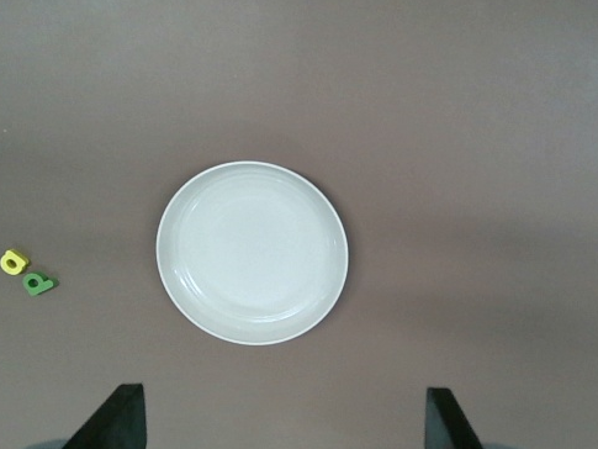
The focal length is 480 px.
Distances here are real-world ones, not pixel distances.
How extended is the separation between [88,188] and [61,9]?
17.8cm

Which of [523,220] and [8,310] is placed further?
[8,310]

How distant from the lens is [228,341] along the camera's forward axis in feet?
1.72

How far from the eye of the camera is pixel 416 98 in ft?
1.53

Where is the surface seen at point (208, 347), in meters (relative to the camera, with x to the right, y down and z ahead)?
(-0.103, 0.141, 0.552)

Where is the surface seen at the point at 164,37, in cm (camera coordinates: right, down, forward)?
(-13.2, -18.3, 47.2)

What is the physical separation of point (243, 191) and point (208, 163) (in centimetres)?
4.7

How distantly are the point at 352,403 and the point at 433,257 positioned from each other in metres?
0.20

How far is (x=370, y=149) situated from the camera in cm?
48.2

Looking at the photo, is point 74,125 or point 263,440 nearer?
point 74,125

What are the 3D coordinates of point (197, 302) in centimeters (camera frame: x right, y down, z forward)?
(-11.0, 8.6, 52.7)

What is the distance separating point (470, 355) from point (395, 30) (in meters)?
0.36

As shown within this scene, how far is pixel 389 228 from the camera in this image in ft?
1.64

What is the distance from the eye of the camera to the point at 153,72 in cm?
48.1

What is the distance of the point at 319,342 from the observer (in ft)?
1.77

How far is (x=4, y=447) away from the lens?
609 millimetres

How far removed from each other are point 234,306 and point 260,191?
0.437 feet

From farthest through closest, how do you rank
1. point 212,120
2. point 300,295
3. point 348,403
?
point 348,403 → point 300,295 → point 212,120

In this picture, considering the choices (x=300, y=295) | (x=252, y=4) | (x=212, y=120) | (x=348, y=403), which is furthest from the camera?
(x=348, y=403)

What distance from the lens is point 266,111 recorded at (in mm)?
481

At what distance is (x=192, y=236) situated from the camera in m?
0.51

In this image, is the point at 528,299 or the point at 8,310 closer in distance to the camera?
the point at 528,299

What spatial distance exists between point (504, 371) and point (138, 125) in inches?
18.91
